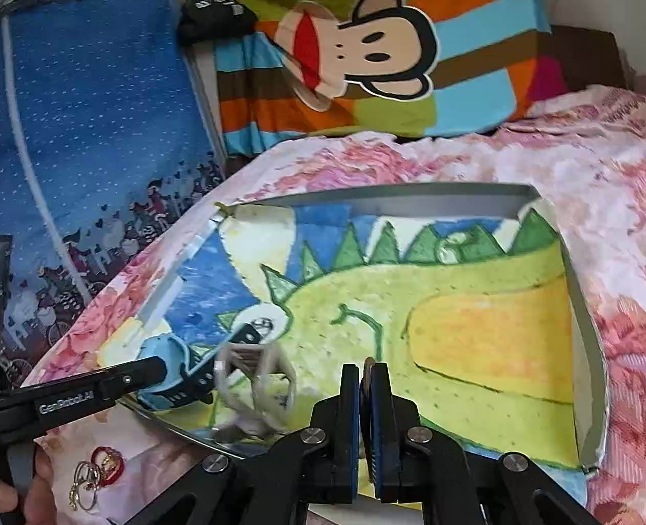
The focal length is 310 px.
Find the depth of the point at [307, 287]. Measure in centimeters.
26.5
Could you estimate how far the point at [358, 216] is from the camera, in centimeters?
30.8
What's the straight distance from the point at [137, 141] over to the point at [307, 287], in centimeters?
100.4
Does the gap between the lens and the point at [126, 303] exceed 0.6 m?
no
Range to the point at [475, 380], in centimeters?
15.4
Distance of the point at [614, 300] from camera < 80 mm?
no
